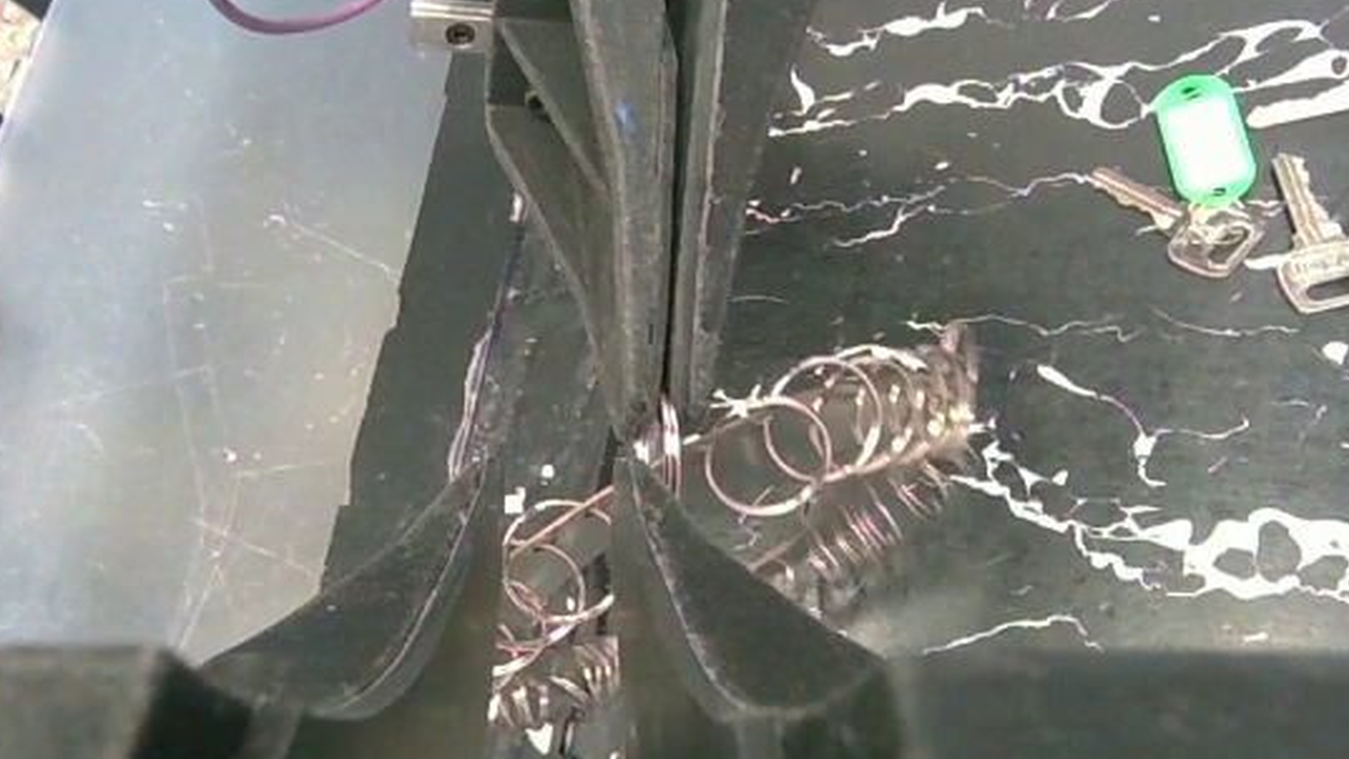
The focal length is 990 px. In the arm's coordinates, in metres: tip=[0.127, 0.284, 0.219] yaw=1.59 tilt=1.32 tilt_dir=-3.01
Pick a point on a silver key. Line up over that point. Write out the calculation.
Silver key: pixel (1327, 262)
Where the gripper would land: (827, 653)
Gap right in the image ≈ 0.162 m
Gap up in the image ≈ 0.101 m
Image right, in the arm's axes = (cos(yaw), sin(yaw)) = (cos(1.59), sin(1.59)) = (-0.019, 1.000)
Image up, in the arm's axes = (-sin(yaw), cos(yaw)) = (-1.000, -0.019)
Move = gap right · image right + gap up · image up = 0.162 · (-0.019, 1.000) + 0.101 · (-1.000, -0.019) = (-0.104, 0.160) m
New position = tip + move = (0.127, 0.284) + (-0.104, 0.160) = (0.023, 0.444) m
Distance to move = √((-0.104)² + 0.160²) = 0.191 m
Lined up before the move (within 0.02 m)? 0.191 ≥ 0.02, so no
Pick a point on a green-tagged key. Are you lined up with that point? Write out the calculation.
Green-tagged key: pixel (1199, 119)
Where the gripper would land: (827, 653)
Gap right in the image ≈ 0.142 m
Gap up in the image ≈ 0.159 m
Image right, in the arm's axes = (cos(yaw), sin(yaw)) = (cos(1.59), sin(1.59)) = (-0.019, 1.000)
Image up, in the arm's axes = (-sin(yaw), cos(yaw)) = (-1.000, -0.019)
Move = gap right · image right + gap up · image up = 0.142 · (-0.019, 1.000) + 0.159 · (-1.000, -0.019) = (-0.162, 0.139) m
New position = tip + move = (0.127, 0.284) + (-0.162, 0.139) = (-0.035, 0.423) m
Distance to move = √((-0.162)² + 0.139²) = 0.213 m
Lined up (within 0.02 m)? 0.213 ≥ 0.02, so no
